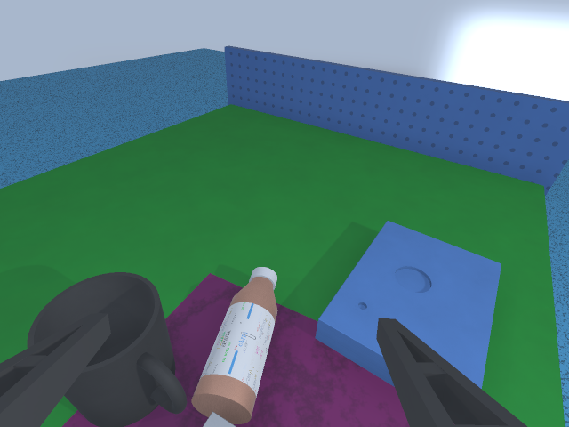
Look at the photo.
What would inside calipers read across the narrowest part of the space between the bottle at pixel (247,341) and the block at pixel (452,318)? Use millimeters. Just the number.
42
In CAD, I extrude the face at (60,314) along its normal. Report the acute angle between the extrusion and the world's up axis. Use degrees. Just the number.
89
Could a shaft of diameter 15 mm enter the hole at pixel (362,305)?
no
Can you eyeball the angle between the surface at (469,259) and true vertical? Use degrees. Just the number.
90
